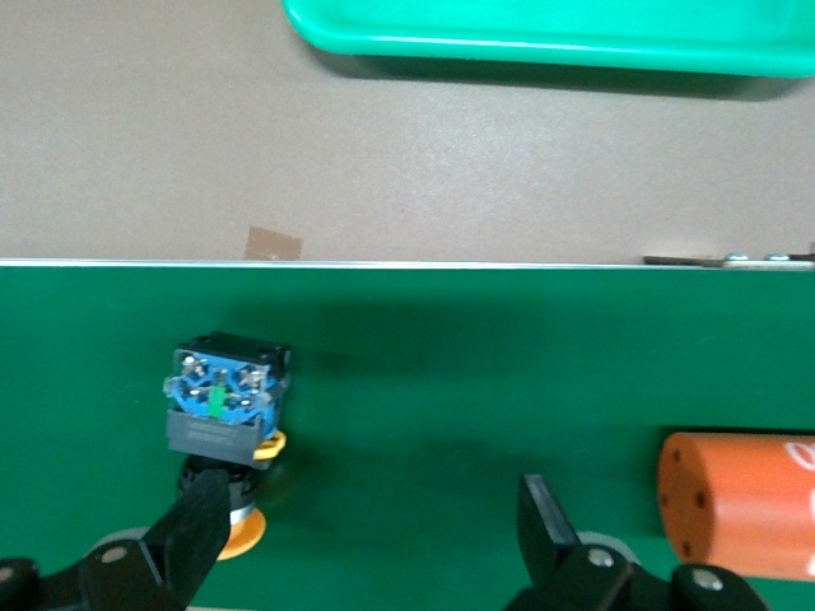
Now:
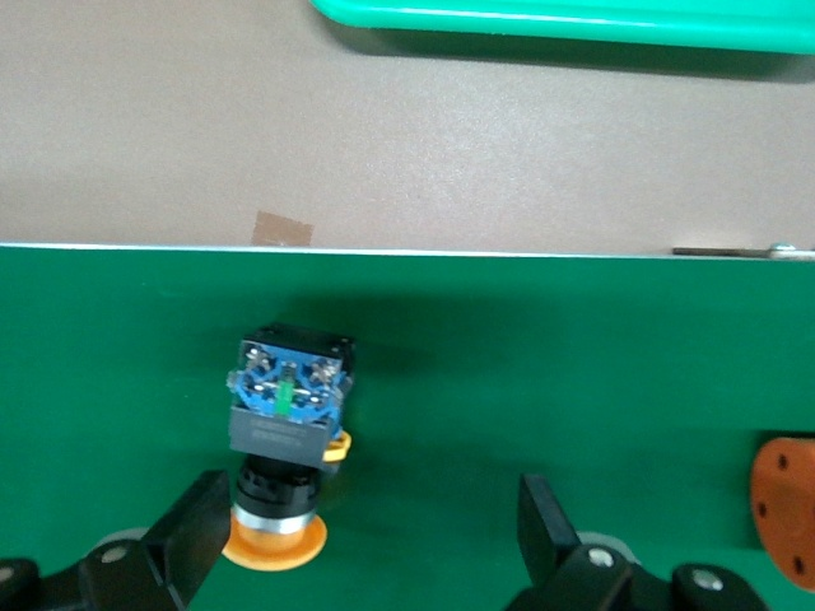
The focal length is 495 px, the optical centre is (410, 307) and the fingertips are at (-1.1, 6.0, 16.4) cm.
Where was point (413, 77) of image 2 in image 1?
[395, 98]
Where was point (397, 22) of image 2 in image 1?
[377, 49]
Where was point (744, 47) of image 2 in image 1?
[702, 70]
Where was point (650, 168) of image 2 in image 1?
[619, 182]
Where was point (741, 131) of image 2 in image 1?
[705, 146]
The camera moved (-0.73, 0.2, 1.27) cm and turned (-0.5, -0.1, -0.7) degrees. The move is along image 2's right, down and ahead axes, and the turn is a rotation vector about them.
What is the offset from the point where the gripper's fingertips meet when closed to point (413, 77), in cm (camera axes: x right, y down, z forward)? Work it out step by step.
Match in image 1: (395, 98)
Lens distortion: small
Corrected for the turn = (395, 98) rotated by (0.5, 0.1, 0.7) degrees = (398, 93)
Shift in y = 93 − 77 = 16 px
Pixels from centre = 93 − 307 = -214 px
Depth = (focal length × move down − pixels from centre × move ahead) / shift = (495 × 0.2 − (-214) × 1.27) / 16 = (99 − (-271.78)) / 16 = 370.78 / 16 = 23.2 cm
Right of the camera = (x − centre x) × depth / focal length = (413 − 410) × 23.2 / 495 = 0.1 cm
Down from the camera = (y − centre y) × depth / focal length = (77 − 307) × 23.2 / 495 = -10.8 cm
From the fingertips = (right, down, depth) − fingertips = (0.1, -10.8, 23.2) − (-1.1, 6.0, 16.4) = (1.2, -16.8, 6.8) cm
Would closing now pinch that exact spot? no
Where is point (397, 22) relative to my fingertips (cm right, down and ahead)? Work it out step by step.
Match in image 1: (377, 49)
Lens distortion: small
Corrected for the turn = (377, 49) rotated by (0.5, 0.1, 0.7) degrees = (381, 43)
Shift in y = 43 − 22 = 21 px
Pixels from centre = 43 − 307 = -264 px
Depth = (focal length × move down − pixels from centre × move ahead) / shift = (495 × 0.2 − (-264) × 1.27) / 21 = (99 − (-335.28)) / 21 = 434.28 / 21 = 20.7 cm
Right of the camera ≈ -0.6 cm
Down from the camera ≈ -12.1 cm
From the fingertips = (right, down, depth) − fingertips = (-0.6, -12.1, 20.7) − (-1.1, 6.0, 16.4) = (0.5, -18.1, 4.3) cm
Would closing now pinch that exact spot? no
